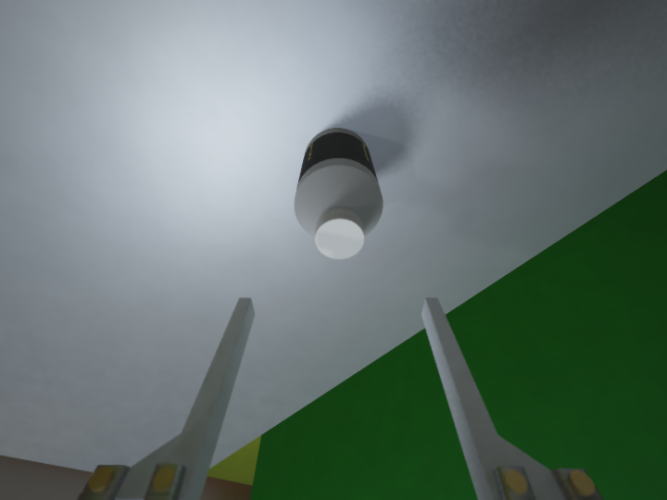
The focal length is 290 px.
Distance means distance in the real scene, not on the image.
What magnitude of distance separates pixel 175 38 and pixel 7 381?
0.680 meters

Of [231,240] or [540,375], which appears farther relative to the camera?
[540,375]

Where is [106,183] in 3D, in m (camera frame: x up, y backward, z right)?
(0.067, -0.293, -0.229)

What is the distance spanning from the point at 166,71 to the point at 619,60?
361 mm

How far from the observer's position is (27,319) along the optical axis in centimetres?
42.0

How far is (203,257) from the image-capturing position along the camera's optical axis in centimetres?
35.1

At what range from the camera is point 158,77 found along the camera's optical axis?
0.778 feet

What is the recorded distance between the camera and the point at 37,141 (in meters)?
0.268

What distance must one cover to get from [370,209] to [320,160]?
49 mm

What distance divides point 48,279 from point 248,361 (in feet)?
0.955

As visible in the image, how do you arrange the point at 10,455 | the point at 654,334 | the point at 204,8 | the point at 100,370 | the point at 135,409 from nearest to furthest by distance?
the point at 204,8
the point at 654,334
the point at 100,370
the point at 135,409
the point at 10,455

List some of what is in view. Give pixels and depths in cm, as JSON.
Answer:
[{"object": "bottle", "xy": [338, 193], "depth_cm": 18.4}]

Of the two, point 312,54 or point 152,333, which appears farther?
point 152,333

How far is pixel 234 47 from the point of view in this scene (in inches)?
8.86

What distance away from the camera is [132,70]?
0.769 feet

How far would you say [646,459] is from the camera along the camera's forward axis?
366 millimetres

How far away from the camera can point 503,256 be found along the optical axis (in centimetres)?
35.1

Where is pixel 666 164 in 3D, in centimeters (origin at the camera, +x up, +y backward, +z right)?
(8.3, -28.2, 32.3)
